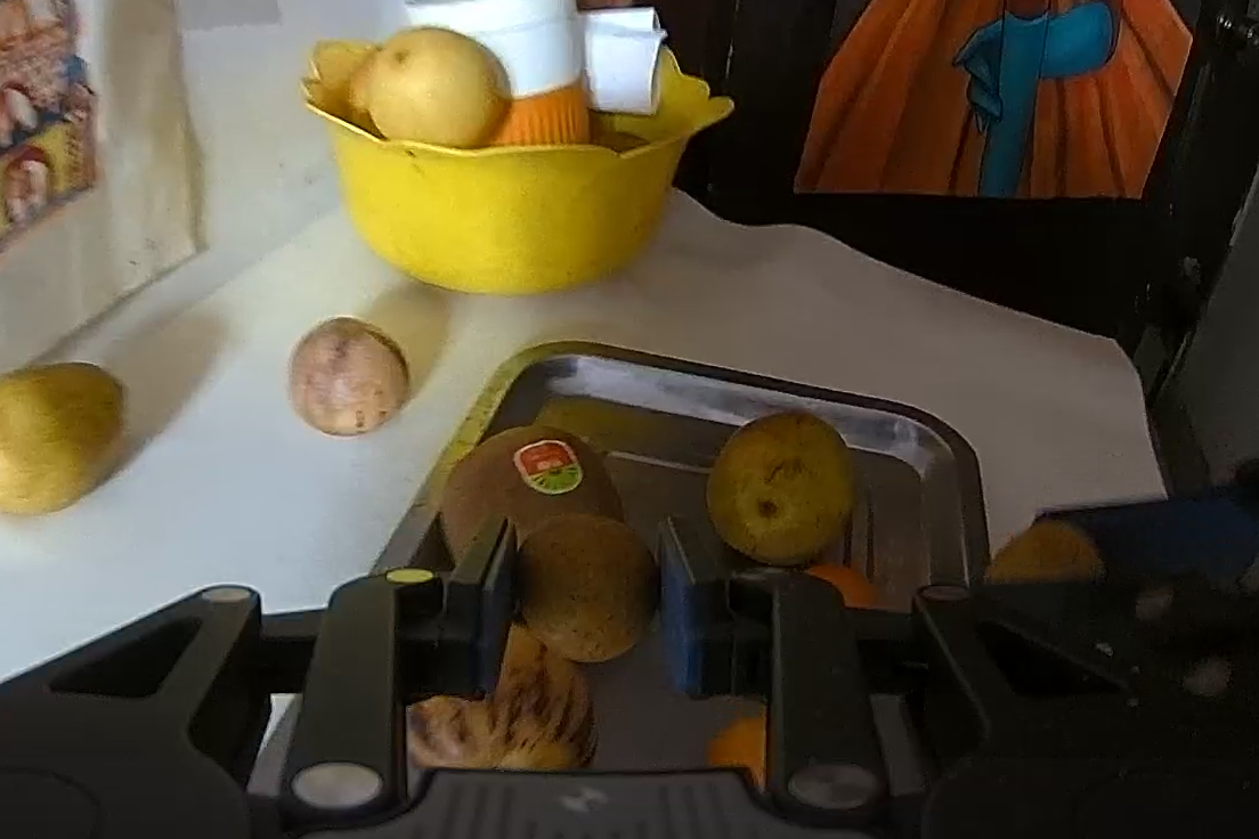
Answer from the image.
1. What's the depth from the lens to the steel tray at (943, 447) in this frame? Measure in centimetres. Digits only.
33.1
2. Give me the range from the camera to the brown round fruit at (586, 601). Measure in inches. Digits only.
5.3
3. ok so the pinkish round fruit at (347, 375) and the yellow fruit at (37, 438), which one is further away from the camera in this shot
pinkish round fruit
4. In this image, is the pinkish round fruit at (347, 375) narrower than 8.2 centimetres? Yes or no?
yes
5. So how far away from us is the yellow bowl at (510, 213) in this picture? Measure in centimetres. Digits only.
36.6
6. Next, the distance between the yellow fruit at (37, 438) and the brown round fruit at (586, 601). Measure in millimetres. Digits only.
220
